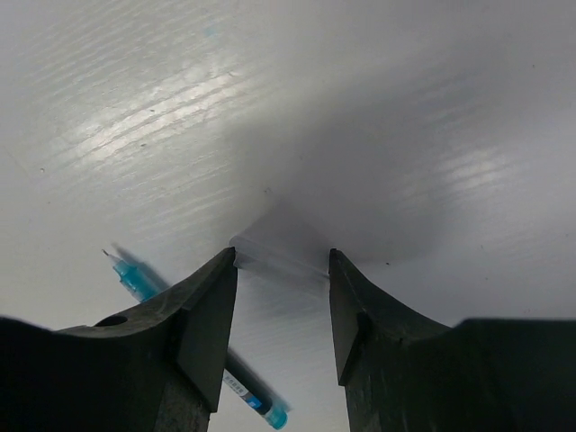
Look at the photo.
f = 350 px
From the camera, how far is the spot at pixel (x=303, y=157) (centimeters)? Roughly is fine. 13cm
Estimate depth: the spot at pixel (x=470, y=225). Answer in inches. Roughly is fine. 6in
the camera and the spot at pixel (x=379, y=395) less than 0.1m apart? yes
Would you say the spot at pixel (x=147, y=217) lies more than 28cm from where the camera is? no
